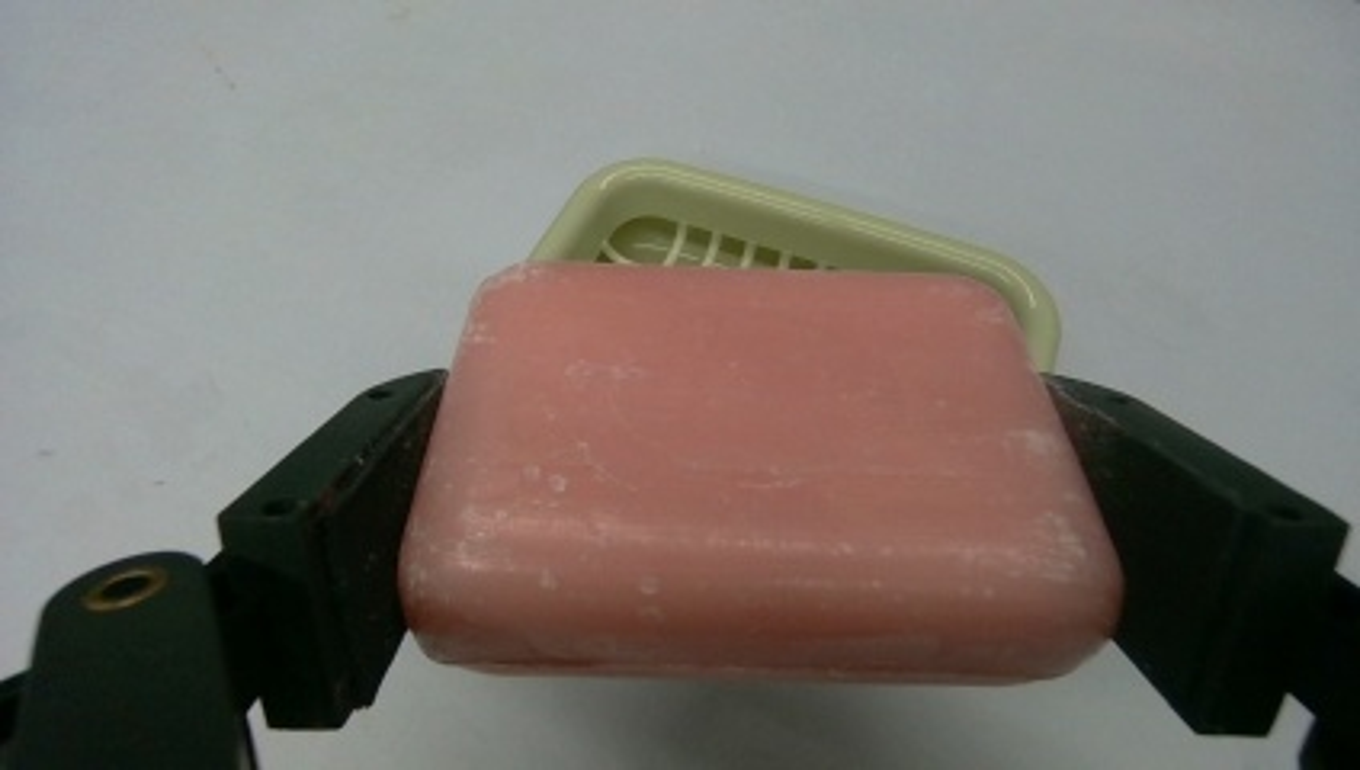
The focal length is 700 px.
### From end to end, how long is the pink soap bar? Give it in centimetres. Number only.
7.0

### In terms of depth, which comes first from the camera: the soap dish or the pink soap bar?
pink soap bar

